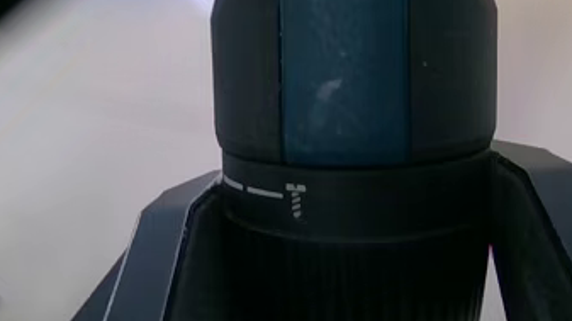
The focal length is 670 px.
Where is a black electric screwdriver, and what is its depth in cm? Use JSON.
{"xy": [353, 16], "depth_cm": 7.5}
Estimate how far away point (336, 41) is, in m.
0.07
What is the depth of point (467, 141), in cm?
8.1
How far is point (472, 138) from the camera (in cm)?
8.2
